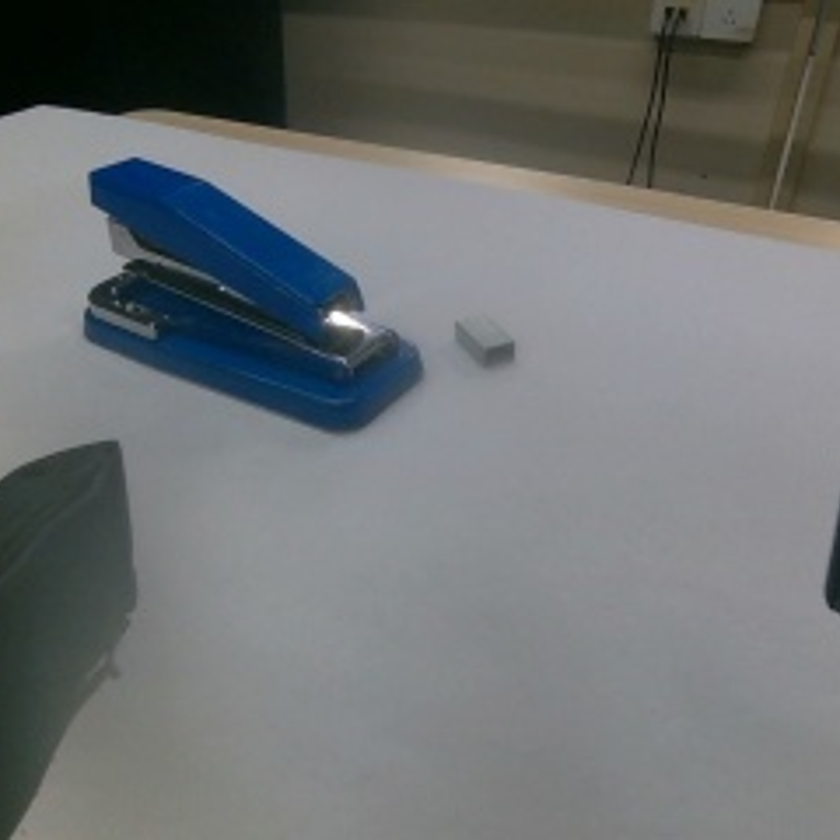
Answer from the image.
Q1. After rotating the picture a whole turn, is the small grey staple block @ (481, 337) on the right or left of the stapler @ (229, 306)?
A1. Right

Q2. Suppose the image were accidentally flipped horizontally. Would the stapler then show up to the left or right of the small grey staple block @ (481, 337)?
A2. Right

